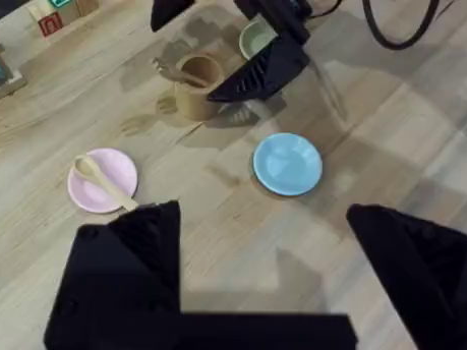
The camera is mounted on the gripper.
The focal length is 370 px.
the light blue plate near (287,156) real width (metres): 0.079
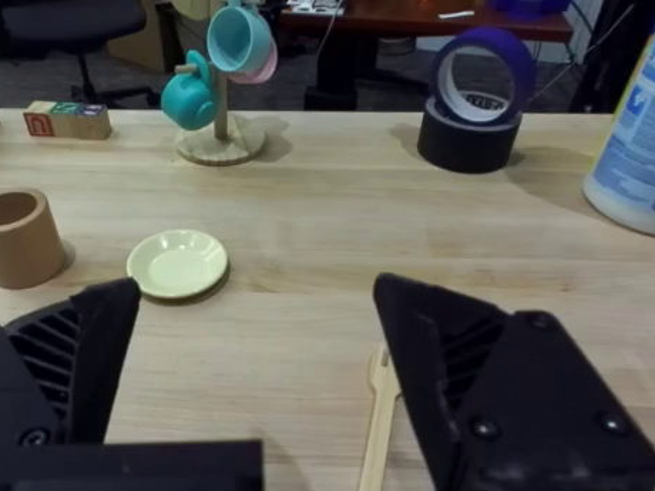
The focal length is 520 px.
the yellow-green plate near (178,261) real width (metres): 0.079
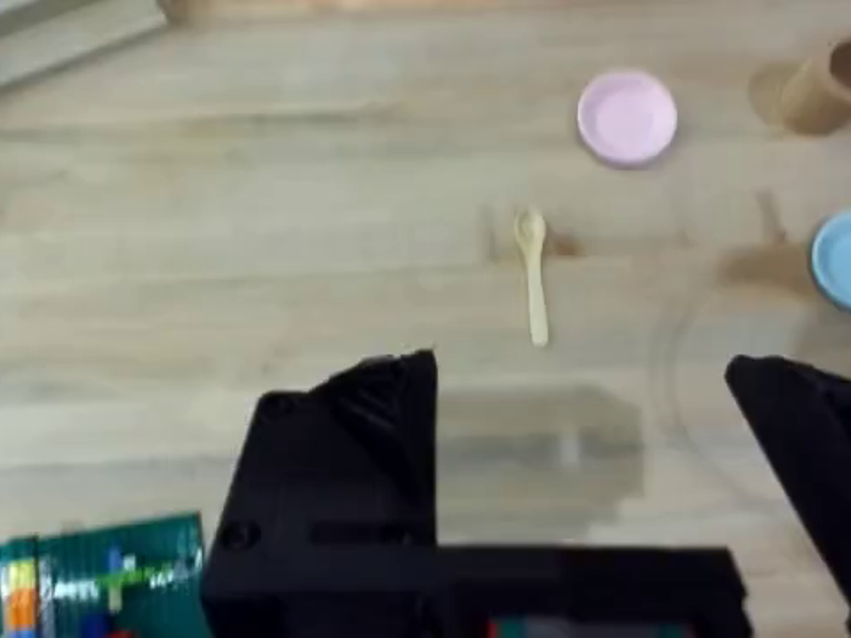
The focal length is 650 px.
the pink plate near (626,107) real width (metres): 0.078
